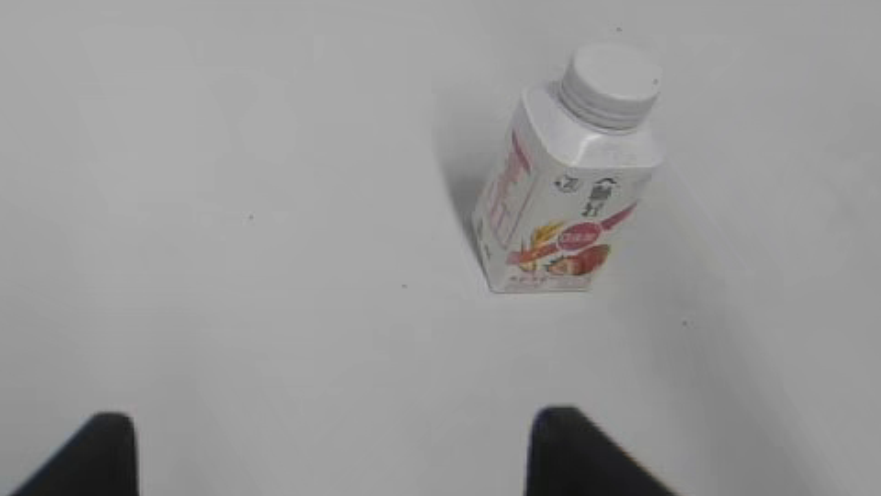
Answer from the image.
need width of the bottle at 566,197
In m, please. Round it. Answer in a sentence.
A gripper closing on the bottle at 566,197 needs an opening of about 0.07 m.

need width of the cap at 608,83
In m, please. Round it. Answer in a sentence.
A gripper closing on the cap at 608,83 needs an opening of about 0.04 m.

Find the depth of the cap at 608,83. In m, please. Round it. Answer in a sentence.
Relative to the camera, the cap at 608,83 sits at a depth of 0.39 m.

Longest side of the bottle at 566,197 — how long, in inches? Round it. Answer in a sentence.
The maximum extent of the bottle at 566,197 is roughly 5 in.

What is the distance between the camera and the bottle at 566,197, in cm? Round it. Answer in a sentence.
In this image, the depth of the bottle at 566,197 is roughly 41 cm.

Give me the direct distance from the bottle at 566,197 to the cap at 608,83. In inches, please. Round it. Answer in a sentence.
The straight-line distance between the bottle at 566,197 and the cap at 608,83 is 2 in.

